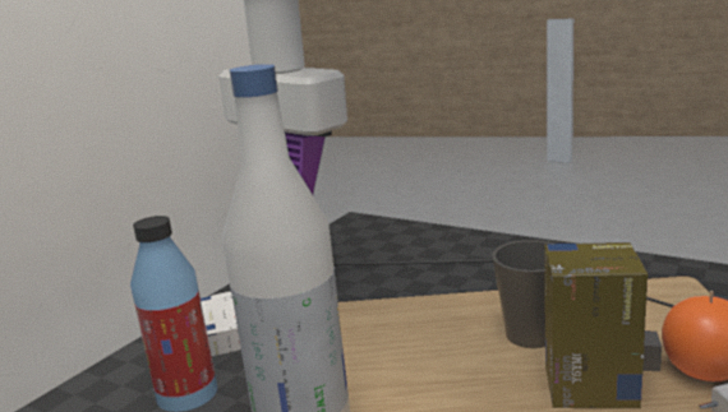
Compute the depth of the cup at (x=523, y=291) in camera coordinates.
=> 611 millimetres.
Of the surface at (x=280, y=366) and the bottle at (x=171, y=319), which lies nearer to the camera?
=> The surface at (x=280, y=366).
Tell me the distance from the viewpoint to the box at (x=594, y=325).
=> 519 millimetres.
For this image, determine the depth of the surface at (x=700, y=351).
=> 536 millimetres.
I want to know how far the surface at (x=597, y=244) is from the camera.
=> 555 millimetres.
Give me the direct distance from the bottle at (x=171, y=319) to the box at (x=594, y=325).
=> 347 millimetres.
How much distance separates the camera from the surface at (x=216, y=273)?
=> 957 millimetres.
